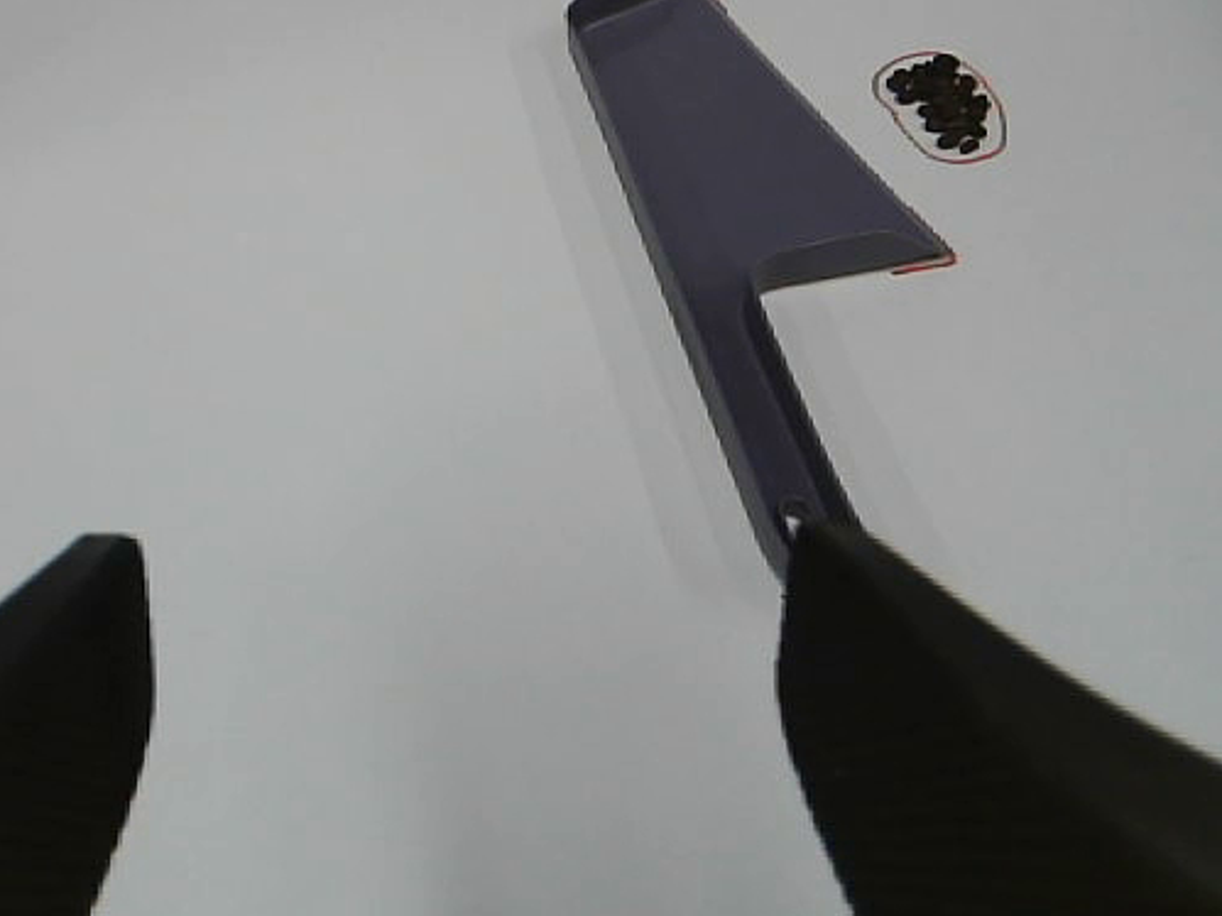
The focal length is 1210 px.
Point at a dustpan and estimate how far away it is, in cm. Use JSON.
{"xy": [733, 153], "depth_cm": 51.7}
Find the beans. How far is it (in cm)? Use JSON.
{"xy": [941, 106], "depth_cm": 52.1}
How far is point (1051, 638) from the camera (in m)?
0.369
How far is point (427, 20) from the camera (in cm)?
59.6
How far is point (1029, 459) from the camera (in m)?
0.412
